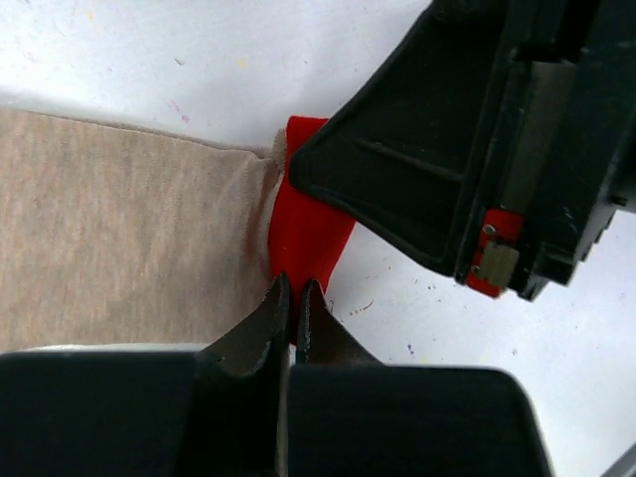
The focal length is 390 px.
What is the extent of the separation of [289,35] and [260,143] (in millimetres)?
47

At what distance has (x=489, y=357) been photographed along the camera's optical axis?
0.734ft

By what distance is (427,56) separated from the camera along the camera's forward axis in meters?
0.101

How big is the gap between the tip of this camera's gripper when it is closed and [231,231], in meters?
0.038

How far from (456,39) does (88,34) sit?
0.125 metres

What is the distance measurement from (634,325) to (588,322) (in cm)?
4.9

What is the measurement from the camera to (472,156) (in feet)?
0.274

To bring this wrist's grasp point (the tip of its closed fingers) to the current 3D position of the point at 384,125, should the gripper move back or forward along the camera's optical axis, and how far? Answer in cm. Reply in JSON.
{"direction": "back", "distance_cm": 3.3}

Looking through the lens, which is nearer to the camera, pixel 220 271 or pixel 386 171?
pixel 386 171

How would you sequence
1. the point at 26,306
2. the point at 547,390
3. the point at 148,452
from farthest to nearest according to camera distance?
the point at 547,390 → the point at 26,306 → the point at 148,452

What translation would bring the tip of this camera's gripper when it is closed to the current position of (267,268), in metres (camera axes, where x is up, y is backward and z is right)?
(0.006, -0.018, -0.015)

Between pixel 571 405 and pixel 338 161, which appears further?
pixel 571 405

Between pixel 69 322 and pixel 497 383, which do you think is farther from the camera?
pixel 69 322

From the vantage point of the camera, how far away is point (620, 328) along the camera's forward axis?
265 mm

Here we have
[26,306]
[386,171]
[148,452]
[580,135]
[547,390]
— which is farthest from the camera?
[547,390]

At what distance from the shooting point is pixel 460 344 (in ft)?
0.705

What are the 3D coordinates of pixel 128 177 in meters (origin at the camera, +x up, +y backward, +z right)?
(0.024, -0.146, -0.071)

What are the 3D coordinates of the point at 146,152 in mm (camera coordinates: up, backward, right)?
(34, -147, -65)

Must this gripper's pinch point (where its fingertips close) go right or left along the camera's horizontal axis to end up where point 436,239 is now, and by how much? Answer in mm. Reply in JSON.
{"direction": "right", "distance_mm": 38}

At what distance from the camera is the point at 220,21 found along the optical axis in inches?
5.97

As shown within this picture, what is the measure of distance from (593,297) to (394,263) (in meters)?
0.157

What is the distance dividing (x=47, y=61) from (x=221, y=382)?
0.146 metres

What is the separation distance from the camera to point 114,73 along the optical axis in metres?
0.141

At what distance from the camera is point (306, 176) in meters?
0.146

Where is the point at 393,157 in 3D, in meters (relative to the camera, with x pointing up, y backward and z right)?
(0.024, -0.113, 0.022)

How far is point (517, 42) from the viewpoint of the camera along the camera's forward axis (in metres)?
0.073

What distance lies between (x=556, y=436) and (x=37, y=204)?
12.49 inches
